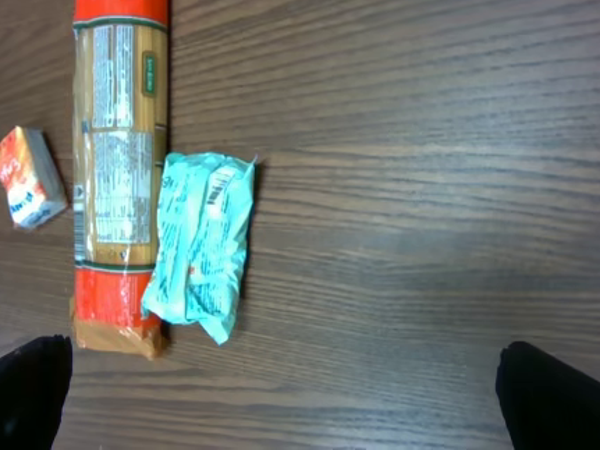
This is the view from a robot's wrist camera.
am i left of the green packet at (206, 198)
no
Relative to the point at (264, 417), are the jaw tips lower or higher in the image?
higher
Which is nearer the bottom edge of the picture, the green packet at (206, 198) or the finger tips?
the finger tips
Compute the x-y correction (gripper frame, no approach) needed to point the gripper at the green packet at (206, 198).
5.4 cm to the left; 5.8 cm down
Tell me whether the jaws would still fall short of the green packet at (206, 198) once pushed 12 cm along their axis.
yes
